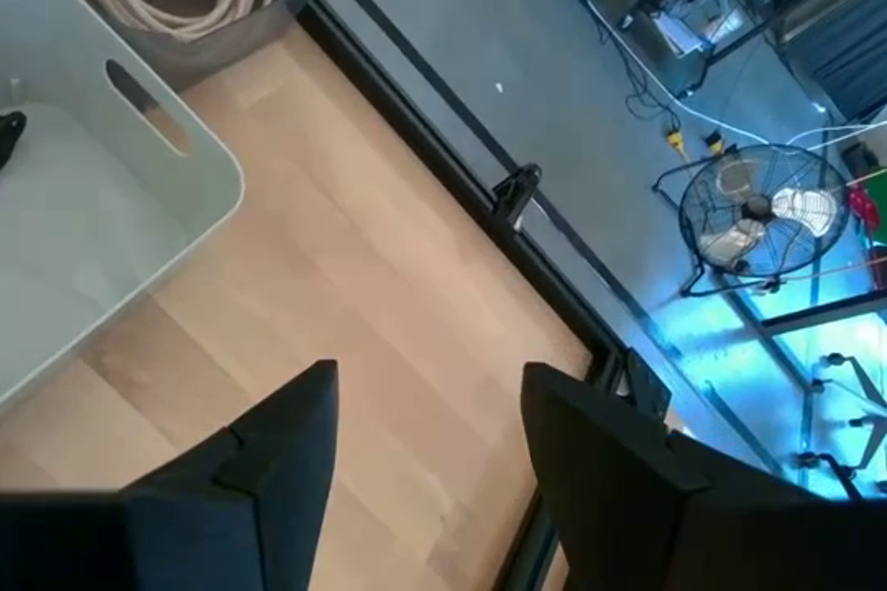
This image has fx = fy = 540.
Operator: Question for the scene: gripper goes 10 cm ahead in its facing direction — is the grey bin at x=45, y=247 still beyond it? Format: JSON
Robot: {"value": true}
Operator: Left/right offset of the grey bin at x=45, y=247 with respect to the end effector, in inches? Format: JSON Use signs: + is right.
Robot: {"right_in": -7.4}
